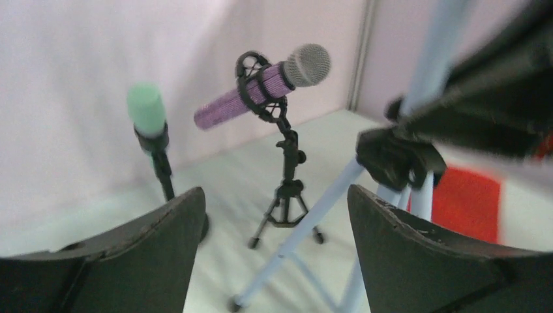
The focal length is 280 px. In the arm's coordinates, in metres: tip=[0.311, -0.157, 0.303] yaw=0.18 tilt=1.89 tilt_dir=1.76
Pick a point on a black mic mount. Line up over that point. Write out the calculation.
Black mic mount: pixel (289, 190)
Where the gripper would land: below the image
Error right in the image ≈ 0.028 m
Error up in the image ≈ 0.236 m
Image right, in the arm's axes = (cos(yaw), sin(yaw)) = (cos(0.18), sin(0.18)) = (0.984, 0.179)
Image up, in the arm's axes = (-sin(yaw), cos(yaw)) = (-0.179, 0.984)
Move = error right × image right + error up × image up = 0.028 × (0.984, 0.179) + 0.236 × (-0.179, 0.984) = (-0.015, 0.237) m
Goal = tip + move = (0.311, -0.157) + (-0.015, 0.237) = (0.296, 0.080) m
Length of the move = √((-0.015)² + 0.237²) = 0.237 m
Already lined up (within 0.02 m)? 0.237 ≥ 0.02, so no
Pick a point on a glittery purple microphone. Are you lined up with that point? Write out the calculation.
Glittery purple microphone: pixel (306, 66)
Where the gripper would land: below the image
Error right in the image ≈ 0.036 m
Error up in the image ≈ 0.213 m
Image right, in the arm's axes = (cos(yaw), sin(yaw)) = (cos(0.18), sin(0.18)) = (0.984, 0.179)
Image up, in the arm's axes = (-sin(yaw), cos(yaw)) = (-0.179, 0.984)
Move = error right × image right + error up × image up = 0.036 × (0.984, 0.179) + 0.213 × (-0.179, 0.984) = (-0.003, 0.216) m
Goal = tip + move = (0.311, -0.157) + (-0.003, 0.216) = (0.308, 0.059) m
Length of the move = √((-0.003)² + 0.216²) = 0.216 m
Lined up (within 0.02 m)? 0.216 ≥ 0.02, so no
